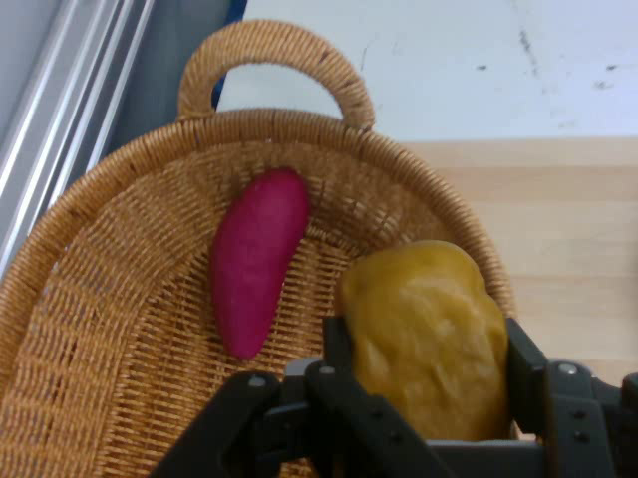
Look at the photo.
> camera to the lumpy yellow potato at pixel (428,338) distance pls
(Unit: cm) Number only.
15.5
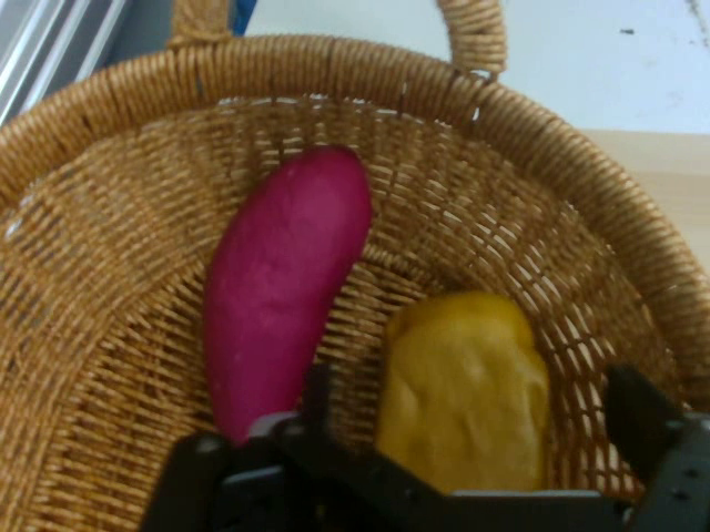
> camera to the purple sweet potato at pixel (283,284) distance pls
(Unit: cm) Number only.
21.8
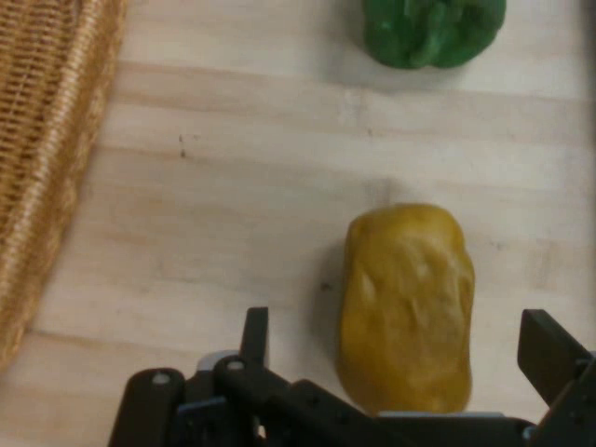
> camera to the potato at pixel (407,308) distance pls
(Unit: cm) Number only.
20.6
